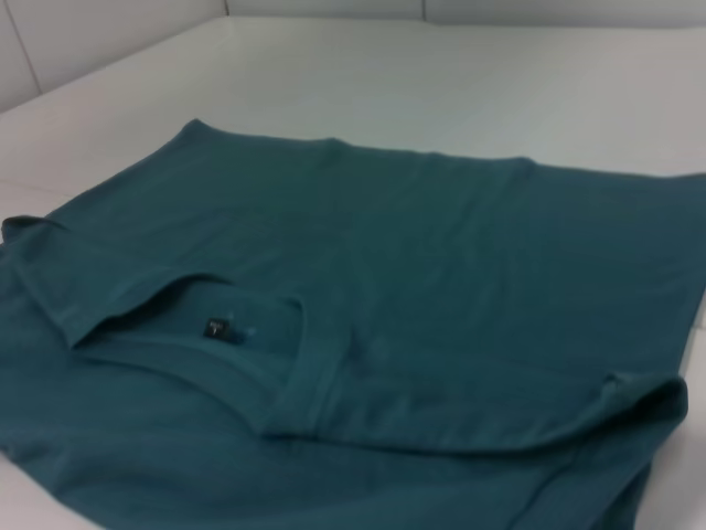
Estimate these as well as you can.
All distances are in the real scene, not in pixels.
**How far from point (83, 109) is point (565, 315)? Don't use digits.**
seventy-one centimetres

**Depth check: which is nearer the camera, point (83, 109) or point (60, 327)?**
point (60, 327)

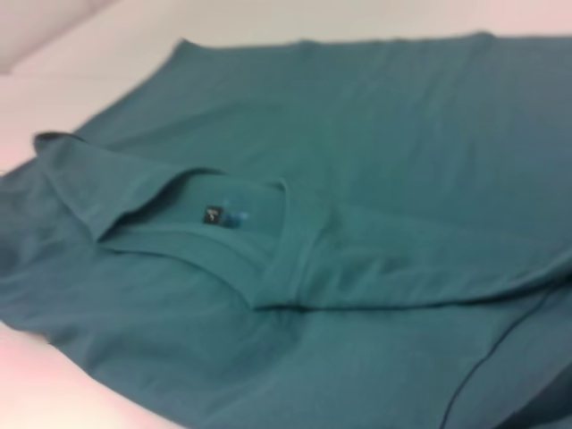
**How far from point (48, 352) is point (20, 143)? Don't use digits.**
thirty-seven centimetres

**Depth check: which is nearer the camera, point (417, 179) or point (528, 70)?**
point (417, 179)

